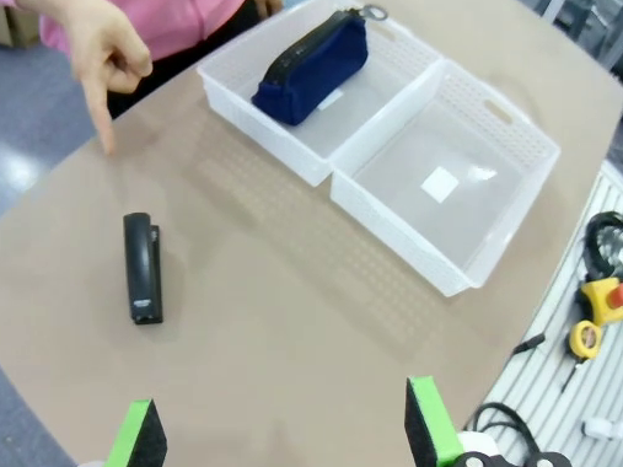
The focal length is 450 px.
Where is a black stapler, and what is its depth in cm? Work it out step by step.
Location: (143, 268)
Edge pixels: (140, 212), (145, 323)
Size in pixels = sqrt((145 - 140)^2 + (323 - 212)^2) = 111 px
True size ≈ 11.9 cm
Depth = focal length * true size / size in pixels = 450 * 11.9 / 111 = 48.2 cm
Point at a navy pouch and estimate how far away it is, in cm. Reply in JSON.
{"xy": [311, 69], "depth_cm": 54.3}
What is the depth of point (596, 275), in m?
0.66
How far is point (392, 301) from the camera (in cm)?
50.3
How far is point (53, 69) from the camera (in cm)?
182.6
